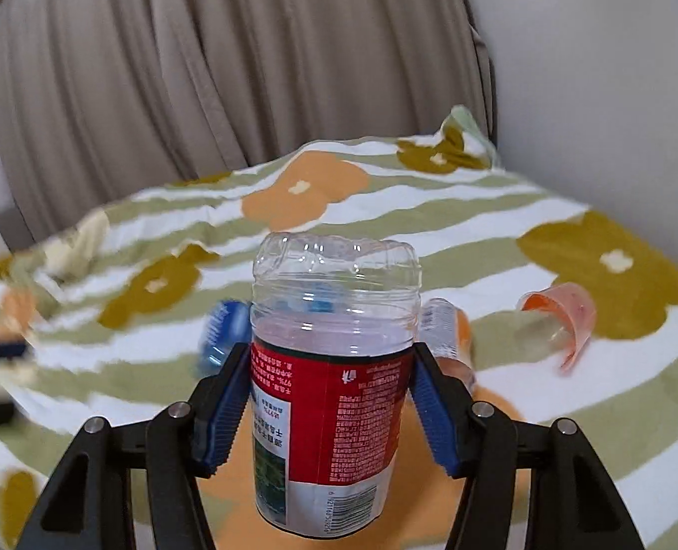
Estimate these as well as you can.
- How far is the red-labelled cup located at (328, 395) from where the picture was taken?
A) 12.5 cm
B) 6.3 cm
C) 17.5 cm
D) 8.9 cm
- D
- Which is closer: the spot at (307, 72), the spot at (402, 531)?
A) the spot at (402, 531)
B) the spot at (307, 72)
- A
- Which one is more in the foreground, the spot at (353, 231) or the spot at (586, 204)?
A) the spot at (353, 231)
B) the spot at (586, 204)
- A
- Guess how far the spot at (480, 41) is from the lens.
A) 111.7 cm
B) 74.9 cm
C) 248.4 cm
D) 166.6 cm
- B
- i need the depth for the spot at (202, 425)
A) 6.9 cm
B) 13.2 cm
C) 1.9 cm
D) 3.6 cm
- A
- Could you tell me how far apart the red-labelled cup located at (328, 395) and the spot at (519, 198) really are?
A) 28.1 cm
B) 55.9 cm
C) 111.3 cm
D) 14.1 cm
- B
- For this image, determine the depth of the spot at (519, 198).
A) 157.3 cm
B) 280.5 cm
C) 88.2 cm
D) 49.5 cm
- D
